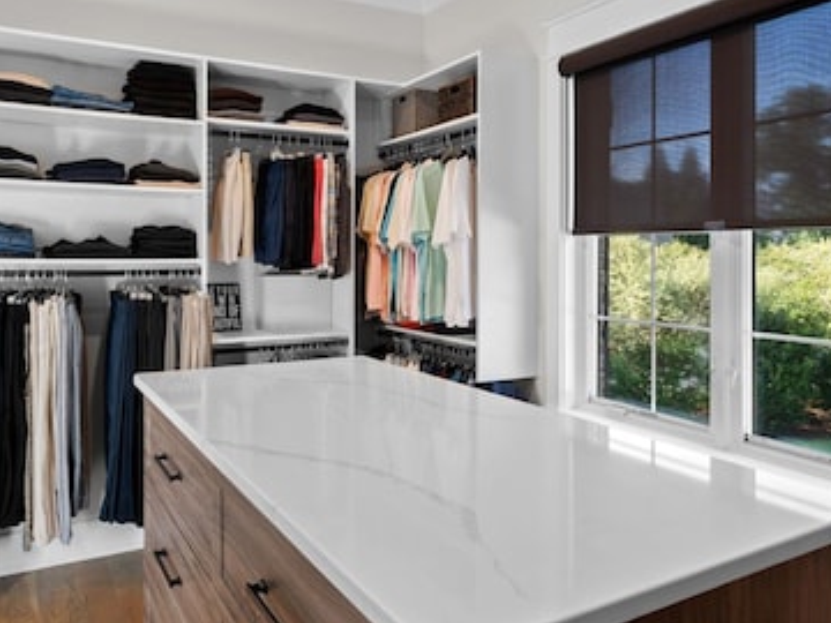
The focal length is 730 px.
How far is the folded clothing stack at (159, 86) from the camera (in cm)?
314.8
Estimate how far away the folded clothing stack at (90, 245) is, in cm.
302.9
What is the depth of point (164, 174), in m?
3.129
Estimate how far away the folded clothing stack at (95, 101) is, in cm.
300.6
